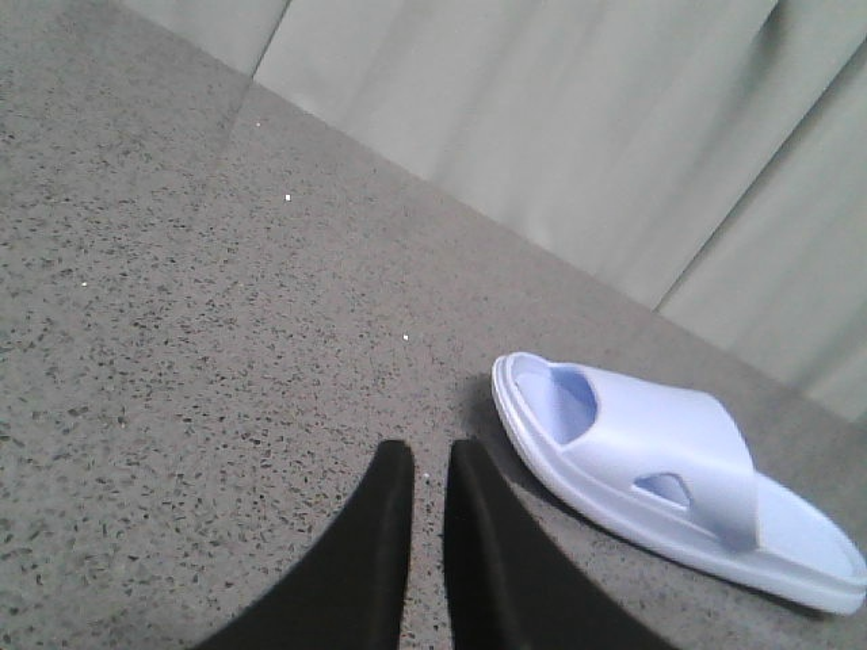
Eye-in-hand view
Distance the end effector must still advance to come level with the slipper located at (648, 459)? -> approximately 16.2 centimetres
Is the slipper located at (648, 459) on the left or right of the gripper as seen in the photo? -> right
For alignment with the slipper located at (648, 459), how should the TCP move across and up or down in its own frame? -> right by 10.0 centimetres; down by 10.4 centimetres
